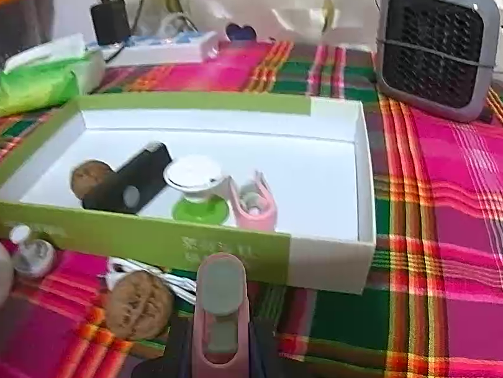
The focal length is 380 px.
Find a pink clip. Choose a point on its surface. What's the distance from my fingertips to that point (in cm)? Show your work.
Where the fingertips would meet: at (218, 339), depth ~ 12.9 cm
Pink clip: at (254, 204), depth ~ 20.8 cm
Ahead = object depth - fingertip depth = 20.8 - 12.9 = 7.9 cm
Right of the fingertips ~ 2.0 cm
Down from the fingertips ~ -5.2 cm
Distance = sqrt(ahead**2 + right**2 + down**2) = sqrt(7.9**2 + 2.0**2 + (-5.2)**2) = 9.7 cm
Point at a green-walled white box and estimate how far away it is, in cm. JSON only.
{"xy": [309, 145], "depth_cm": 27.5}
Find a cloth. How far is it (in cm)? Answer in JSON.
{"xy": [502, 316], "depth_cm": 15.2}
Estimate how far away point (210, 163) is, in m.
0.212
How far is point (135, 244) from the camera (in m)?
0.192
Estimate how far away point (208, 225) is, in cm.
17.1
